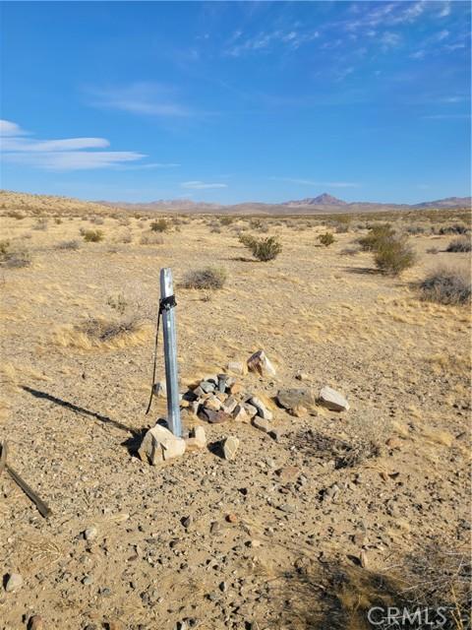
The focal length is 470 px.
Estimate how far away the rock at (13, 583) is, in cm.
205.6
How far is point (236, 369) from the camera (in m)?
4.584
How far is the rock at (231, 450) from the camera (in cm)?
305.3
